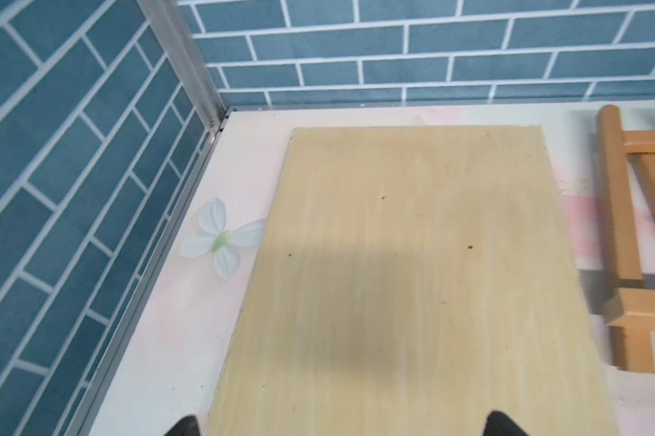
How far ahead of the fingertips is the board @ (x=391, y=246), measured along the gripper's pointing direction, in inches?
Around 9.0 inches.
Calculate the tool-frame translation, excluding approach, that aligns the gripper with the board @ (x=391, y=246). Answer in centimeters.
Right: 5.0 centimeters, then down: 7.8 centimeters.
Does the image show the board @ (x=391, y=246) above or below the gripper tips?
Above.
